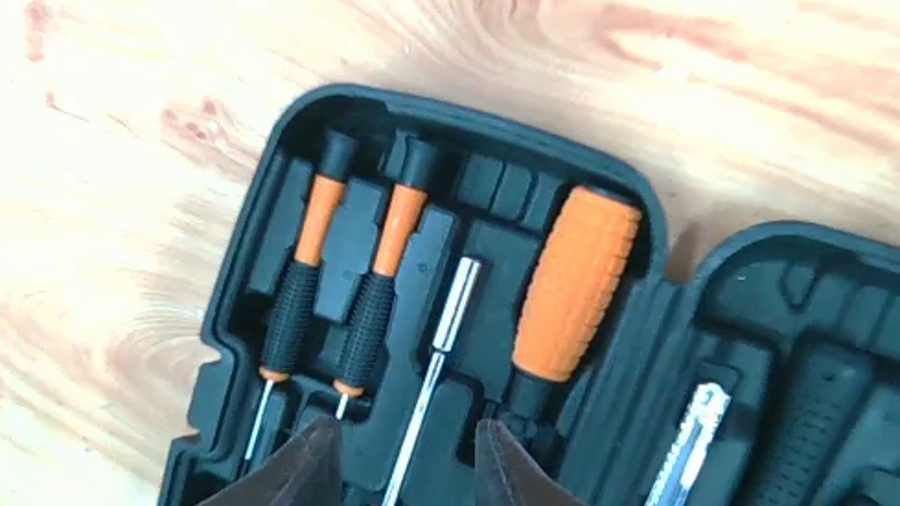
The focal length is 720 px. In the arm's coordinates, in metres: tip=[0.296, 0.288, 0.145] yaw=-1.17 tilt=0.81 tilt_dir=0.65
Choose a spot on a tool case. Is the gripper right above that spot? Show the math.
Tool case: at (871, 361)
Going straight down, the gripper lands at: (496, 374)
Gap right in the image ≈ 0.119 m
Gap up in the image ≈ 0.007 m
Image right, in the arm's axes = (cos(yaw), sin(yaw)) = (cos(-1.17), sin(-1.17)) = (0.390, -0.921)
Image up, in the arm's axes = (-sin(yaw), cos(yaw)) = (0.921, 0.390)
Move = gap right × image right + gap up × image up = 0.119 × (0.390, -0.921) + 0.007 × (0.921, 0.390) = (0.053, -0.107) m
New position = tip + move = (0.296, 0.288) + (0.053, -0.107) = (0.349, 0.181) m
Distance to move = √(0.053² + (-0.107)²) = 0.119 m
Lined up (within 0.02 m)? 0.119 ≥ 0.02, so no
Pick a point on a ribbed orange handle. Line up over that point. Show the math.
Ribbed orange handle: at (588, 245)
Going straight down, the gripper lands at: (496, 374)
Gap right in the image ≈ 0.031 m
Gap up in the image ≈ 0.043 m
Image right, in the arm's axes = (cos(yaw), sin(yaw)) = (cos(-1.17), sin(-1.17)) = (0.390, -0.921)
Image up, in the arm's axes = (-sin(yaw), cos(yaw)) = (0.921, 0.390)
Move = gap right × image right + gap up × image up = 0.031 × (0.390, -0.921) + 0.043 × (0.921, 0.390) = (0.052, -0.012) m
New position = tip + move = (0.296, 0.288) + (0.052, -0.012) = (0.348, 0.276) m
Distance to move = √(0.052² + (-0.012)²) = 0.053 m
Lined up before moving (within 0.02 m)? 0.053 ≥ 0.02, so no
